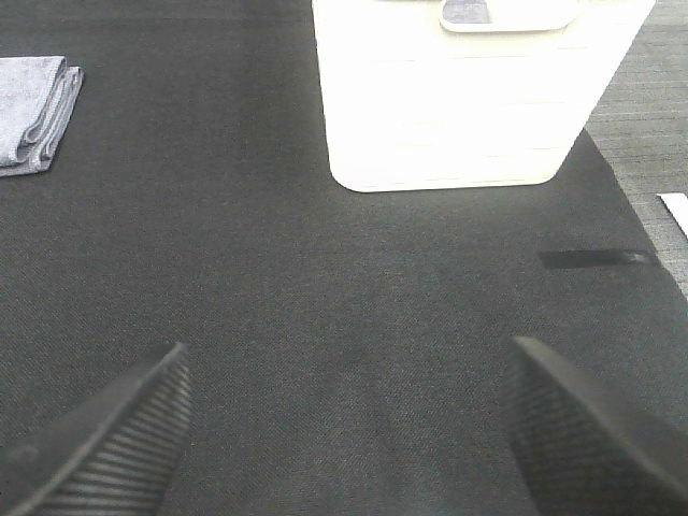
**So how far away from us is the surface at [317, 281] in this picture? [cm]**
Around 43.1 cm.

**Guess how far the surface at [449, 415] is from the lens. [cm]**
Around 36.6 cm.

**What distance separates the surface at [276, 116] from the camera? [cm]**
Around 56.1 cm.

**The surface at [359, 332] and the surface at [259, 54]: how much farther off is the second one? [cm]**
Around 22.6 cm.

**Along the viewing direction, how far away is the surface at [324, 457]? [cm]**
Around 34.6 cm.

